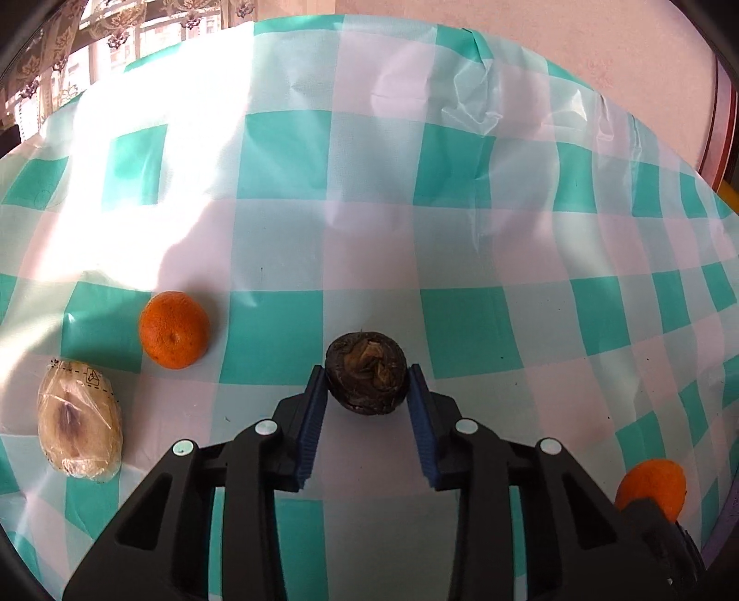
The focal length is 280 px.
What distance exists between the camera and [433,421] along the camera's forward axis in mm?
80

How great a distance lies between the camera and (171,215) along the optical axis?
0.460 ft

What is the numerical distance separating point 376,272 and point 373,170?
62mm

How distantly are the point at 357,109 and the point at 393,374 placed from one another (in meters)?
0.14

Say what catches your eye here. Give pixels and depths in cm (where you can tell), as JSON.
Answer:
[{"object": "pale wrapped fruit", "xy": [79, 420]}, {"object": "dark brown round fruit", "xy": [366, 372], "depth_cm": 10.8}, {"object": "loose orange", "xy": [174, 329], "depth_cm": 11.5}]

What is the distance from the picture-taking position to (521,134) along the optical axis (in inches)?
5.86

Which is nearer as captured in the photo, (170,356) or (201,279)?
(170,356)

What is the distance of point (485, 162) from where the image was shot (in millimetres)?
161

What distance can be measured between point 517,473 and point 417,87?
18.9 cm

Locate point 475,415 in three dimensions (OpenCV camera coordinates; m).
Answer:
(0.052, 0.055, 0.125)

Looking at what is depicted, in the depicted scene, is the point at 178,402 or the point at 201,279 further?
the point at 201,279

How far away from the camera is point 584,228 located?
172mm

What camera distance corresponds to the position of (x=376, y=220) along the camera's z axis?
0.17m

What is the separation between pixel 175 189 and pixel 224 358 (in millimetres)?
109

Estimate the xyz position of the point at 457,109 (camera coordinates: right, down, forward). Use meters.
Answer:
(0.056, -0.120, 0.140)

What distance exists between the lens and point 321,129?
5.55 inches

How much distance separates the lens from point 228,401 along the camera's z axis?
12.5 cm
